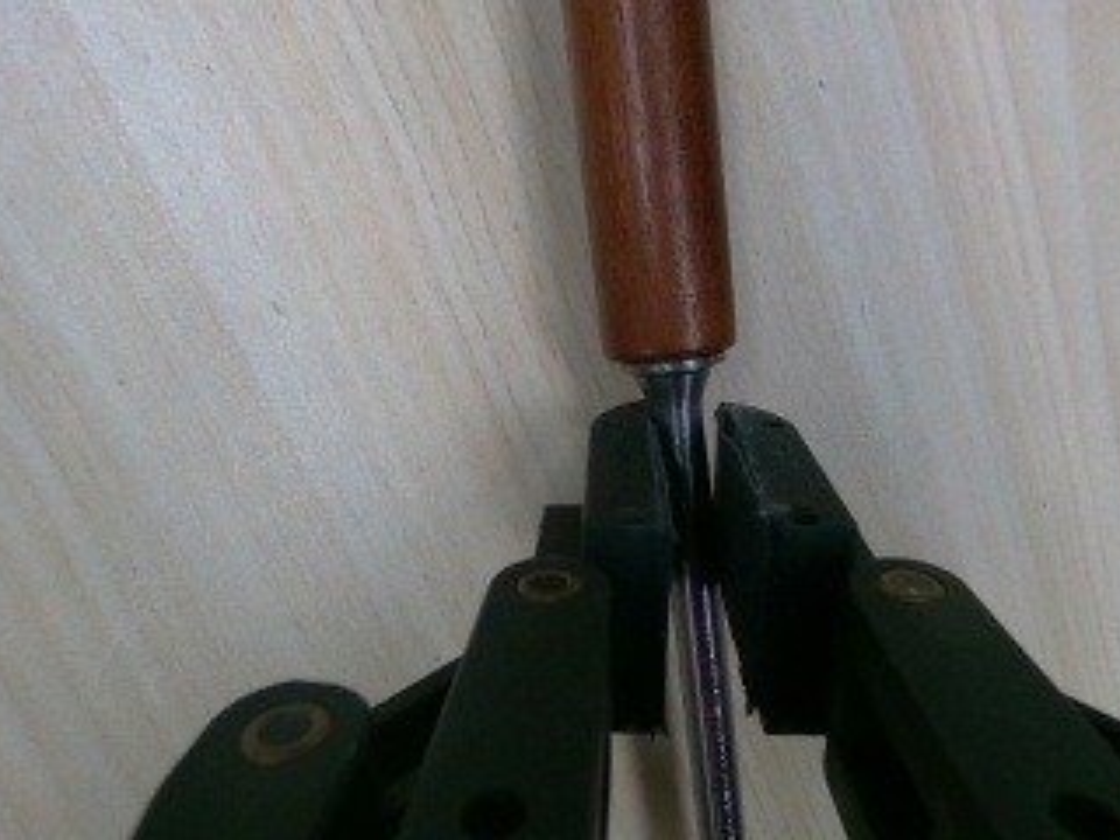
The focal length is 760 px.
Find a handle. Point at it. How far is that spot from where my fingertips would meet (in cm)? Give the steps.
Where the fingertips would meet: at (678, 463), depth ≈ 11.2 cm
Handle: at (638, 40), depth ≈ 7.6 cm
Forward = object depth − fingertip depth = 7.6 − 11.2 = -3.6 cm
Right of the fingertips ≈ -0.7 cm
Down from the fingertips ≈ -4.5 cm
Distance = √(forward² + right² + down²) = √((-3.6)² + (-0.7)² + (-4.5)²) = 5.8 cm
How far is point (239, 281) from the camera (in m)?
0.102
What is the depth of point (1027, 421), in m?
0.125
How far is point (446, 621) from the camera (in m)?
0.116
